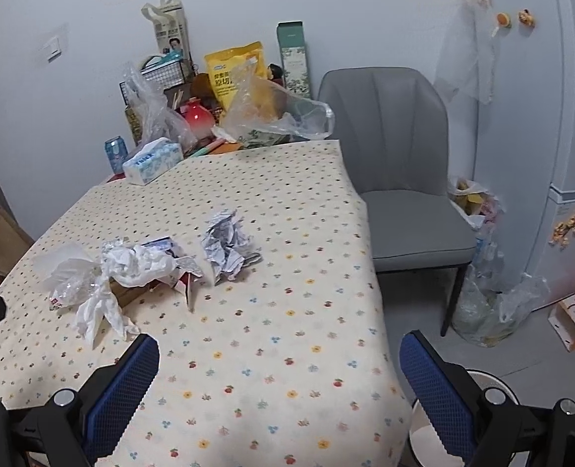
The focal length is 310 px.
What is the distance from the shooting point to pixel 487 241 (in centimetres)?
97.7

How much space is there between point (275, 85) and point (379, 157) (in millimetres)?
560

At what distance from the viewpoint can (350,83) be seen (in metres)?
0.986

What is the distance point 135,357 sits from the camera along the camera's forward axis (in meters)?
0.086

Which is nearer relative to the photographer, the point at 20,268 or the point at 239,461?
the point at 239,461

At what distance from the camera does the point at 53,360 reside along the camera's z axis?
257 millimetres

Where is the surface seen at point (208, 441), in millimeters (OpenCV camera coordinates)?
(-59, 157, 186)

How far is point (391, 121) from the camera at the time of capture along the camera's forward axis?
0.999 meters

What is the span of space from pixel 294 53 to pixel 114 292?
96.2 cm

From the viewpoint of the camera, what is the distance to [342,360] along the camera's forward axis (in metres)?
0.235

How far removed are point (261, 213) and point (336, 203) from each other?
114 millimetres

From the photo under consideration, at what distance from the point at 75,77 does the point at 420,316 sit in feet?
5.888

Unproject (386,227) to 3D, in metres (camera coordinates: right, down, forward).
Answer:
(0.304, -0.021, 0.902)

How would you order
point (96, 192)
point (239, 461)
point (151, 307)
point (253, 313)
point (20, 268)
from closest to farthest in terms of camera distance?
1. point (239, 461)
2. point (253, 313)
3. point (151, 307)
4. point (20, 268)
5. point (96, 192)

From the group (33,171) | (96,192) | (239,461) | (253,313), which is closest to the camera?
(239,461)

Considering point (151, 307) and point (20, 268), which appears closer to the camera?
point (151, 307)

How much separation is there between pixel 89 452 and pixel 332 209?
0.417 m

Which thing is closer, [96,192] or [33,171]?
[96,192]

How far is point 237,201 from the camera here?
50.8 cm

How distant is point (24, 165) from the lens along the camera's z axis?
3.885 ft

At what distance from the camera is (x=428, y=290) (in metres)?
1.197

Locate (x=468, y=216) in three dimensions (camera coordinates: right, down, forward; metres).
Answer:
(0.741, -0.078, 1.091)

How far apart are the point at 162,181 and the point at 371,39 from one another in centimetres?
90.2
